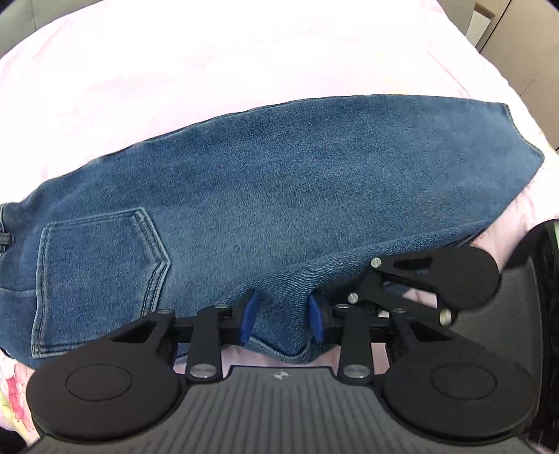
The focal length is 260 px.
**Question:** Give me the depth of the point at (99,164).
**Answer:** 19.7 cm

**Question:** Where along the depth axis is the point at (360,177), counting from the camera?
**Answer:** 22.0 cm

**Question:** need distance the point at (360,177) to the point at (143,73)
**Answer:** 29.0 cm

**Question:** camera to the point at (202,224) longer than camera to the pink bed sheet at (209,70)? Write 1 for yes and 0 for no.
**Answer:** 0

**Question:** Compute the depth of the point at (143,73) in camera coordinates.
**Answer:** 25.0 cm

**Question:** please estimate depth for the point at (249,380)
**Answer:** 5.9 cm

